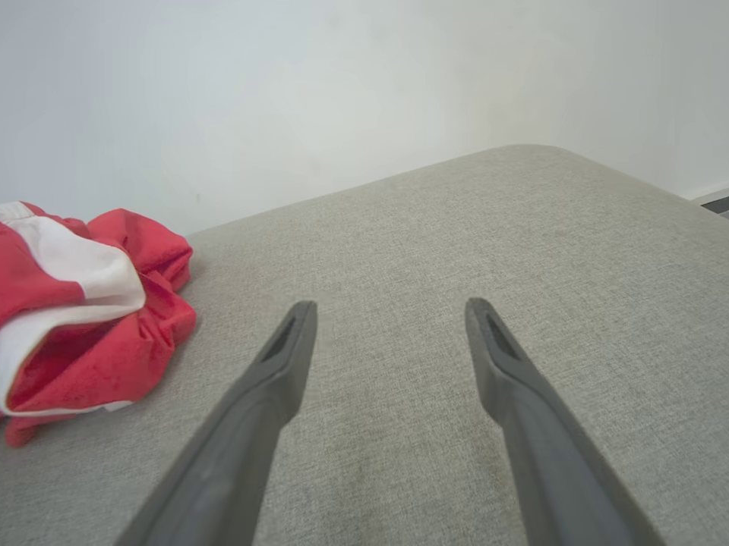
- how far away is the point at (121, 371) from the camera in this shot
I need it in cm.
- 20.1 cm
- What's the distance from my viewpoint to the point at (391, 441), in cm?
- 16.6 cm
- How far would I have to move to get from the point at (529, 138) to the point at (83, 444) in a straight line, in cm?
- 67.7 cm
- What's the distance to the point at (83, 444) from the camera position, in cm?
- 20.5 cm
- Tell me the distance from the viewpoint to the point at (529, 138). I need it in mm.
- 621 mm
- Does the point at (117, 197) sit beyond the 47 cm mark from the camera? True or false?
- true
